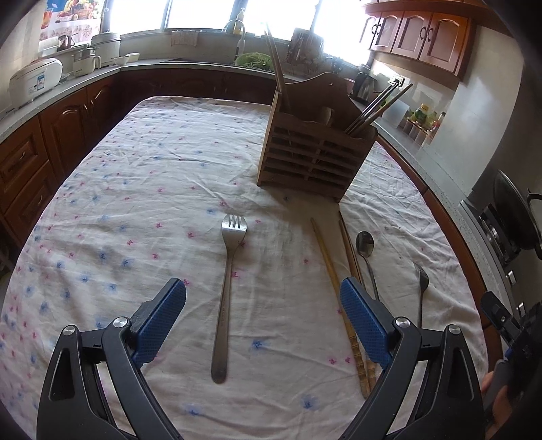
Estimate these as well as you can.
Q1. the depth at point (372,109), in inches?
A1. The camera is 10.0 inches from point (372,109).

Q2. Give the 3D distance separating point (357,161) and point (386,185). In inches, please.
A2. That's roughly 8.7 inches.

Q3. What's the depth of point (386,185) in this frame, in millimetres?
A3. Somewhere near 428 millimetres.

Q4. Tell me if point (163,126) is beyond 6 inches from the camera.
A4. Yes.

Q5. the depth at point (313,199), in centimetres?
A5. 31.6 centimetres from the camera.

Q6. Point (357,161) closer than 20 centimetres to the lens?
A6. No.

